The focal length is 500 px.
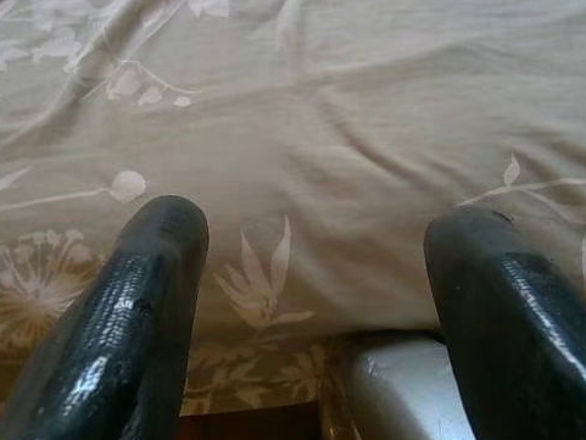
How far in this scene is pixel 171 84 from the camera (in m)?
0.314

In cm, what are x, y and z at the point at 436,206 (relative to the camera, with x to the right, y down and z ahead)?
(8.1, -0.8, 28.0)

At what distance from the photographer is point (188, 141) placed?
0.297 meters

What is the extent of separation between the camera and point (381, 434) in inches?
9.61

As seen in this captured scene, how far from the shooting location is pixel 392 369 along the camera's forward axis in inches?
10.57

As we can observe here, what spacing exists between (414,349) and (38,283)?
0.218m

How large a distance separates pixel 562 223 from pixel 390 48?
0.149 meters

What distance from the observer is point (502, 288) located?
0.071m

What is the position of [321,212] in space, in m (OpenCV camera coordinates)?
(0.015, -0.004, 0.282)

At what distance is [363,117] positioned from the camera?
29.9 cm

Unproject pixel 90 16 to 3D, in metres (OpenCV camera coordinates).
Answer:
(-0.145, -0.145, 0.340)

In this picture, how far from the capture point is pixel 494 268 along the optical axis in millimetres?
74

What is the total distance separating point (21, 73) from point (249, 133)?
165mm

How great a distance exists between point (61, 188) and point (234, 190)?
0.342 feet

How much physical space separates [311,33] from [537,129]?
0.155 meters

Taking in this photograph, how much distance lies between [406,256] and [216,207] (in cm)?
11.1

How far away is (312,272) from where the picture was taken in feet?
0.916

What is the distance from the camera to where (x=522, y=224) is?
0.912ft
